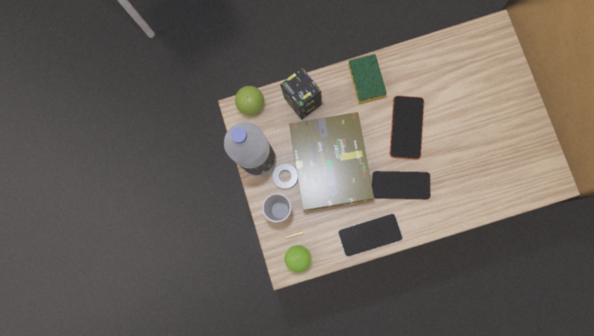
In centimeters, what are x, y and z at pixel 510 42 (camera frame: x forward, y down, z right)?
(135.6, -31.9, 54.2)

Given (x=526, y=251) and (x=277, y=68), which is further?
(x=277, y=68)

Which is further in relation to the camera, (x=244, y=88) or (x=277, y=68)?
(x=277, y=68)

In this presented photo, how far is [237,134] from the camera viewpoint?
3.426 ft

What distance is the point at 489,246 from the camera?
2009mm

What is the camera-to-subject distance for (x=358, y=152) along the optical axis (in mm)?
1284

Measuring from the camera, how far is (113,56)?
2212mm

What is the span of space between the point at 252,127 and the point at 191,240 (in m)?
1.090

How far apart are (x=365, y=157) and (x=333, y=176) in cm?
9.2

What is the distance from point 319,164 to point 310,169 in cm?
2.4

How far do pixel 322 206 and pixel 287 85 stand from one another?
0.297m

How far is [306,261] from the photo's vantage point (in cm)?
125.4

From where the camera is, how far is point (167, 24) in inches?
87.31

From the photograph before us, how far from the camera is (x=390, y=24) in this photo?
215.9cm

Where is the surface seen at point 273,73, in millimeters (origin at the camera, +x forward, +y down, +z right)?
(2159, -380, -95)

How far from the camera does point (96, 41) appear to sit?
7.304 ft

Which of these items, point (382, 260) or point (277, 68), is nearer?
point (382, 260)
